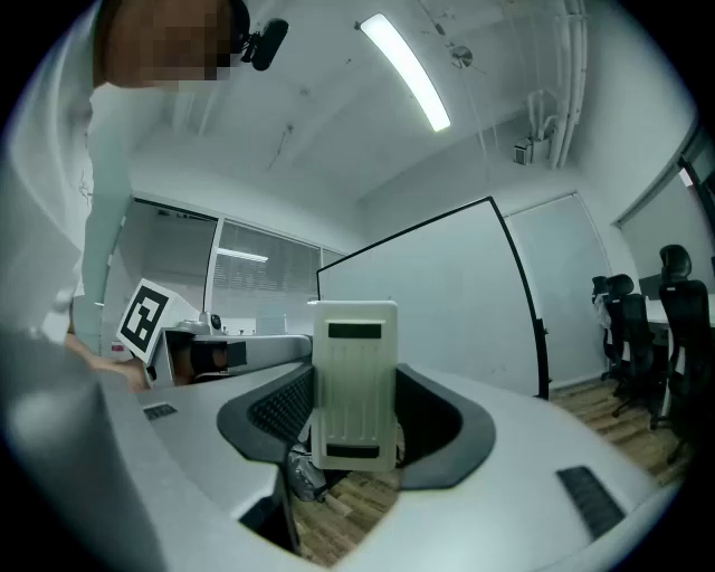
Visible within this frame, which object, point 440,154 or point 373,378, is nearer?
point 373,378

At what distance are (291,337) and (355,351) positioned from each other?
0.285ft

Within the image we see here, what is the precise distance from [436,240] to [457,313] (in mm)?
350

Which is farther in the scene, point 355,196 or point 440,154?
point 355,196

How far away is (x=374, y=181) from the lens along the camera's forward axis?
269.3 centimetres

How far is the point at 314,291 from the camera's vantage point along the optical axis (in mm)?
2021

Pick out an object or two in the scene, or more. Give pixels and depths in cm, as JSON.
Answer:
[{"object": "eraser", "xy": [355, 381], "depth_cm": 8.9}]

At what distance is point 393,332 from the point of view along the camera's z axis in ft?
0.308

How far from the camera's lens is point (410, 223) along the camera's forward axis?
2482 mm

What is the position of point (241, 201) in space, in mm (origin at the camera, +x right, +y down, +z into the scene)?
(-1259, -890, 1510)

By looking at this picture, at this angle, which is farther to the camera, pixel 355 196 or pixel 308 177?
pixel 355 196

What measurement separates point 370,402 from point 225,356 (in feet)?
0.388

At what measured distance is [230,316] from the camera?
128.1cm

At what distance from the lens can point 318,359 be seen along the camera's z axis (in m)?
0.092

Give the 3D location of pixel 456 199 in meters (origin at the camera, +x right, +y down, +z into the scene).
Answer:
(1.394, -1.202, 2.061)

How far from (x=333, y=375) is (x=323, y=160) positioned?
2834mm

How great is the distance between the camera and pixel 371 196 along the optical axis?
298.2 cm

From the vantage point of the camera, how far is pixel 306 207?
217.5cm
